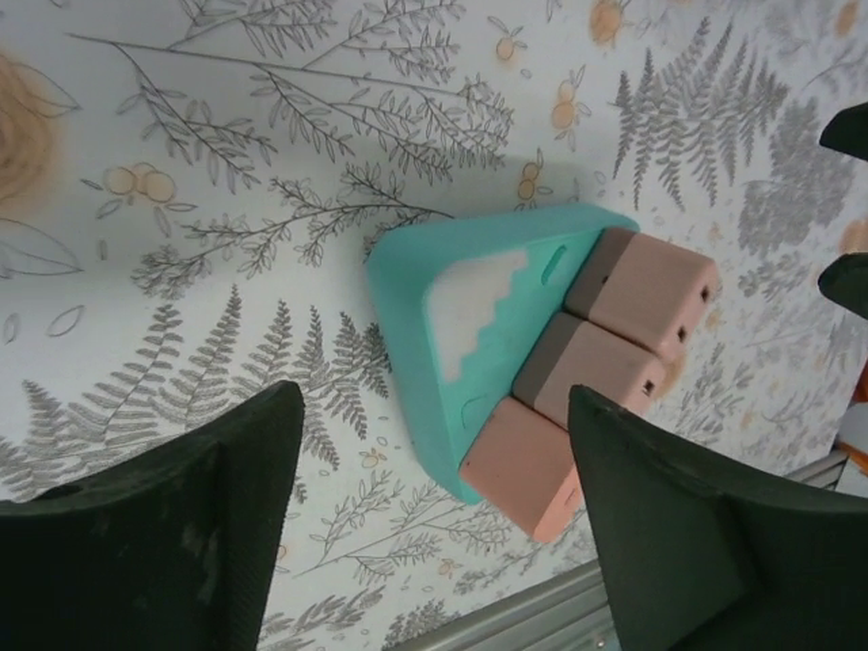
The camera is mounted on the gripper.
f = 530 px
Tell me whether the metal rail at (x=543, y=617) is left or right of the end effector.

Right

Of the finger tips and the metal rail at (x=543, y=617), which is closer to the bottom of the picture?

The metal rail at (x=543, y=617)

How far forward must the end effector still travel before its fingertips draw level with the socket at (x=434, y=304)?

35 millimetres

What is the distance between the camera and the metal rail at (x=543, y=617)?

379 millimetres

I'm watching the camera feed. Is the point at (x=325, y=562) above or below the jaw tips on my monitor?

Below

